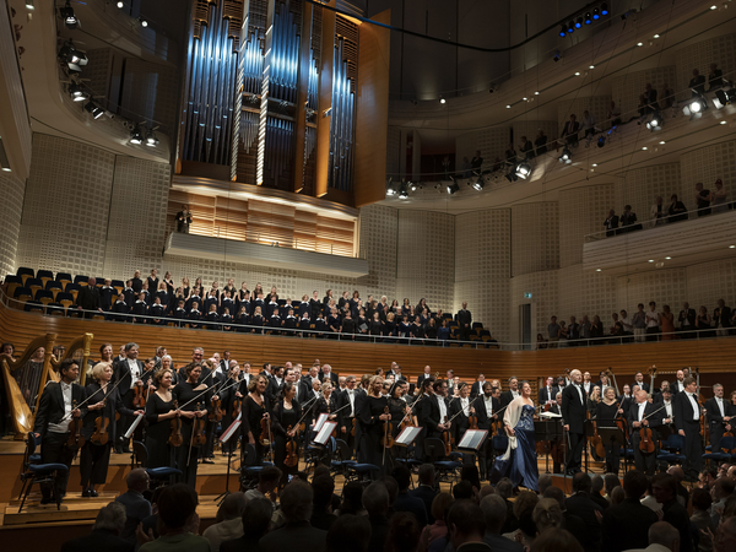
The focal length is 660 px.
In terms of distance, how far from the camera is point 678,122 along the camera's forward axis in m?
15.9

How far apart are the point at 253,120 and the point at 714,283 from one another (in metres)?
13.5

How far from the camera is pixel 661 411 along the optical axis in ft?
35.1

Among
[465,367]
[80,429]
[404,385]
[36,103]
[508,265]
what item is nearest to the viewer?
[80,429]

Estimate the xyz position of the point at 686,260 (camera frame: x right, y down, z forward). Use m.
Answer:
(8.58, -0.41, 17.40)

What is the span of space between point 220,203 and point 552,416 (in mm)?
12676

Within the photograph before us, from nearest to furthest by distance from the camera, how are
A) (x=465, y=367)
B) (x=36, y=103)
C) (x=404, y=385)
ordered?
(x=404, y=385) < (x=36, y=103) < (x=465, y=367)

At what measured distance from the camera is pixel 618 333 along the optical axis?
57.1 ft

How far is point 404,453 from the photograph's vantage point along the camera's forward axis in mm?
9447

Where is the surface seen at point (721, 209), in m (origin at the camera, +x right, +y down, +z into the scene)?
(9.07, -1.71, 16.48)

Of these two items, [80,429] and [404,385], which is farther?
[404,385]

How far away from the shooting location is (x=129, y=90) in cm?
1960

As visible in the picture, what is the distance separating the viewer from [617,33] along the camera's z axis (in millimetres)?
17796

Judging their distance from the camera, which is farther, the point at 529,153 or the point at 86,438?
the point at 529,153

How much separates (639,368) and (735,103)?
6.62 metres

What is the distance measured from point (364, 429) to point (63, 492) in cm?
364

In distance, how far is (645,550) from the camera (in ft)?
10.5

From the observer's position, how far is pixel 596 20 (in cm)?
1757

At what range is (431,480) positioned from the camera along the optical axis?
507 cm

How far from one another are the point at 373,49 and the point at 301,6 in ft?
8.29

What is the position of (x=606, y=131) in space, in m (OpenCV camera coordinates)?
(6.43, -3.89, 17.52)

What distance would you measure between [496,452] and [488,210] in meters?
14.0
